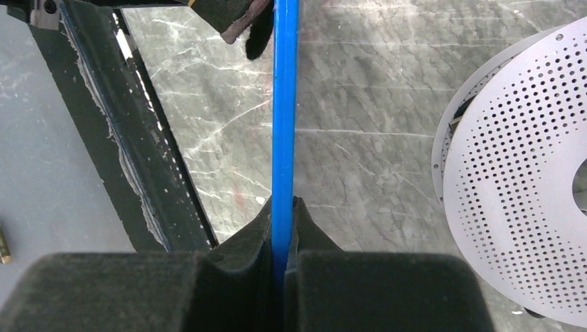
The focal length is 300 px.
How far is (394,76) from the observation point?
9.94 inches

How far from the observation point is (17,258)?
46.6cm

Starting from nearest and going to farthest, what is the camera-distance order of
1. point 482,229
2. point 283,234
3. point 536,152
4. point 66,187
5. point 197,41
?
point 283,234 → point 536,152 → point 482,229 → point 197,41 → point 66,187

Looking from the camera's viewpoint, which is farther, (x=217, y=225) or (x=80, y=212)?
(x=80, y=212)

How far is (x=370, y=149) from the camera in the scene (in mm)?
273

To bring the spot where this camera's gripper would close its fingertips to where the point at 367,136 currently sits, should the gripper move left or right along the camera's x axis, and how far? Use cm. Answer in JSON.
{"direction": "right", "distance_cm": 6.8}

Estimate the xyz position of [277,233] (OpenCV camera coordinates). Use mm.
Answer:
(-6, 21, 90)

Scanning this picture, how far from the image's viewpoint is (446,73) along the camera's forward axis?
9.49 inches

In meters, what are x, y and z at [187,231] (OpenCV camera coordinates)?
(-0.133, 0.080, 0.358)

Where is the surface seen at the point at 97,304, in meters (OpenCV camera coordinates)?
(-0.020, 0.014, 0.030)

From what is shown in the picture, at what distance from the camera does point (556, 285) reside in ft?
0.640

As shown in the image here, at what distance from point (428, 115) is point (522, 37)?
0.276 feet

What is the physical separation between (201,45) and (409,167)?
9.05 inches

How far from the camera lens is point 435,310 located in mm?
29

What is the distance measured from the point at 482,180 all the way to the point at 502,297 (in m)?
0.155

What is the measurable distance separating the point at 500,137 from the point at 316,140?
0.149 meters

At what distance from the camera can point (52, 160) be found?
0.390 m

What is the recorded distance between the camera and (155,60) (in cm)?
31.4

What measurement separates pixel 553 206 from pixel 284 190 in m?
0.193

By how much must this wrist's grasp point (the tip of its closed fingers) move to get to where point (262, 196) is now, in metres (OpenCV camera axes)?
(-0.033, 0.015, 0.168)

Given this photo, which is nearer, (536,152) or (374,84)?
(536,152)

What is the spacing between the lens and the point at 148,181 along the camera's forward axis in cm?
35.4

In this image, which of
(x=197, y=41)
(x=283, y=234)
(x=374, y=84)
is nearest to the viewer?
(x=283, y=234)

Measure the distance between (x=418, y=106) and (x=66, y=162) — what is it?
1.394 feet

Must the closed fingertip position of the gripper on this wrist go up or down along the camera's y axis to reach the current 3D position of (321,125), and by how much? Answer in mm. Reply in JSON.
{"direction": "up", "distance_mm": 55}

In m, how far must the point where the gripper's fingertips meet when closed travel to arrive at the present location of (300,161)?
0.148

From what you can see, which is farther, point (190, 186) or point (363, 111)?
point (190, 186)
